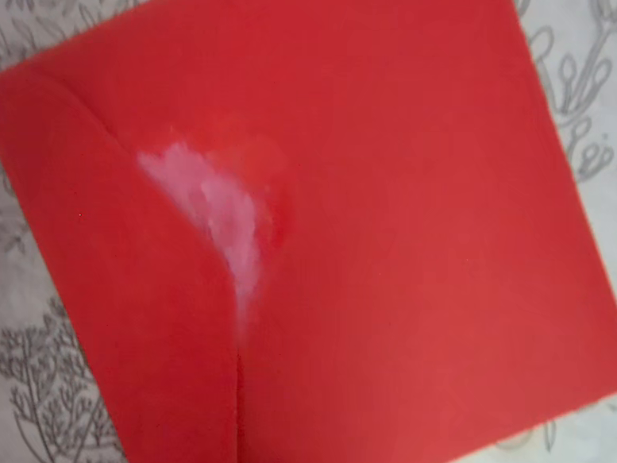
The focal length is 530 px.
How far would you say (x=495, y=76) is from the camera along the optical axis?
11.3cm

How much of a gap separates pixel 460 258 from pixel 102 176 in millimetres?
76

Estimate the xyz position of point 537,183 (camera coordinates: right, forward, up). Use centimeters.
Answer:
(4.5, 11.4, 0.9)

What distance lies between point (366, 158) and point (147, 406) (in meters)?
0.068

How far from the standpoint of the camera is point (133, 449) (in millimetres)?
111

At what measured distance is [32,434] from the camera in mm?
109

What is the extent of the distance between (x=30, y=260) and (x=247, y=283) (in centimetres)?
4.7

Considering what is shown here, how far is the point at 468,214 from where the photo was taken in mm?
114

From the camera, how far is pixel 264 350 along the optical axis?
112mm

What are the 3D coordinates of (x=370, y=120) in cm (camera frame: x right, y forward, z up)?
(1.2, 11.2, 2.1)

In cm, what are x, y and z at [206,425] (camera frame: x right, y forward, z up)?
(-2.3, 11.2, -4.0)

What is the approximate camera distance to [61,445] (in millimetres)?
110

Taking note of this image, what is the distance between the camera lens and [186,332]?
111mm

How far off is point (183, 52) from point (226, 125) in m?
0.016

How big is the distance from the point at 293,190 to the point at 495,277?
0.045 meters

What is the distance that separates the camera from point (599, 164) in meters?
0.116

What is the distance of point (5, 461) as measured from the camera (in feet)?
0.358

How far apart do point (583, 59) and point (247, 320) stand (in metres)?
0.083
